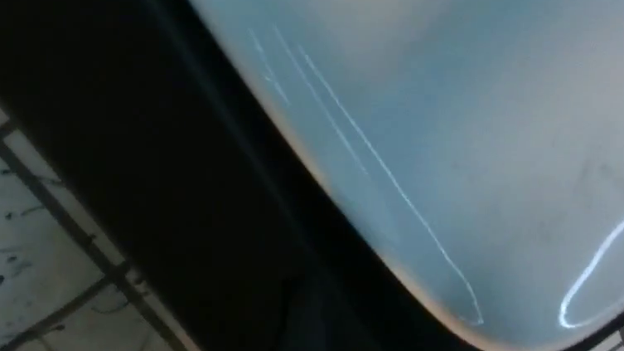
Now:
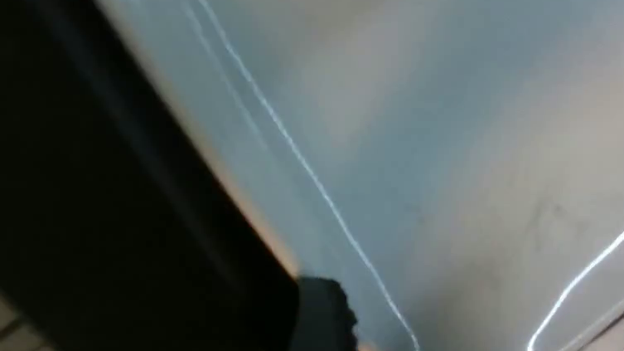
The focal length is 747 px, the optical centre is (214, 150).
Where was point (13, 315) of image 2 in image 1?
[101, 274]
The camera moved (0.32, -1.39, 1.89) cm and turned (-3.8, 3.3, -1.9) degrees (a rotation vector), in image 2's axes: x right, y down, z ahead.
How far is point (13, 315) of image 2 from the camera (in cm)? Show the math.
In image 1: (101, 274)
Lens distortion: small
With the camera's turn undone = (101, 274) rotated by (3.8, -3.3, 1.9) degrees = (54, 220)
Shift in y = 220 − 315 = -95 px
Pixels from centre = 220 − 150 = 70 px
Depth = (focal length × move down − pixels from centre × move ahead) ÷ shift = (747 × (-1.39) − 70 × 1.89) ÷ (-95) = (-1038.33 − 132.3) ÷ (-95) = -1170.63 ÷ (-95) = 12.3 cm
